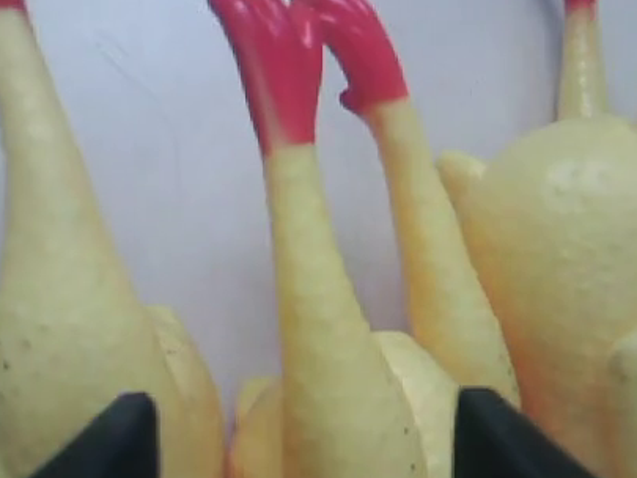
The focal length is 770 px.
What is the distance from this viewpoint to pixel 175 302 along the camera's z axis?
0.830ft

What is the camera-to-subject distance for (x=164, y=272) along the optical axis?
0.835 ft

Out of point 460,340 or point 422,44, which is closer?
point 460,340

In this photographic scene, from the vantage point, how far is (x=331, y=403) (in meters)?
0.167

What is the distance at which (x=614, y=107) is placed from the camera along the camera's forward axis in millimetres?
308

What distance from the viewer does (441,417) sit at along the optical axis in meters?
0.191

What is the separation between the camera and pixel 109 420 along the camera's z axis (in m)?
0.104

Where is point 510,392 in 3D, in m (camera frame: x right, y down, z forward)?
(0.051, 0.041, 0.207)

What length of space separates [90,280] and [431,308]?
0.092 m

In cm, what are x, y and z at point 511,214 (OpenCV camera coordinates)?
(5.4, -0.7, 21.8)

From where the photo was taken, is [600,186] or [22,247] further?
[600,186]

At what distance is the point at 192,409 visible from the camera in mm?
179

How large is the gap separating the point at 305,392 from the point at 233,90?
14.2 centimetres

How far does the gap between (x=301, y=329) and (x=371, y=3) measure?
174 mm

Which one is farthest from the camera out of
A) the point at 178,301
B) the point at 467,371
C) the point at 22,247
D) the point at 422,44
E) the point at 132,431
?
the point at 422,44

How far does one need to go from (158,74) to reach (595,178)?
151 millimetres

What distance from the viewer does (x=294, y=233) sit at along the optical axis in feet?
0.546

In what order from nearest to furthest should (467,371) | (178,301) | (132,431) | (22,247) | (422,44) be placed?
(132,431) → (22,247) → (467,371) → (178,301) → (422,44)

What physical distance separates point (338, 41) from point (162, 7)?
108 millimetres

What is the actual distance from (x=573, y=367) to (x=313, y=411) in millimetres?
79

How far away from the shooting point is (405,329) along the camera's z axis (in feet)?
0.875

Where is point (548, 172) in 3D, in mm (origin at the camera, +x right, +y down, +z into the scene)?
(64, -19, 217)

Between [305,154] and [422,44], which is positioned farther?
[422,44]
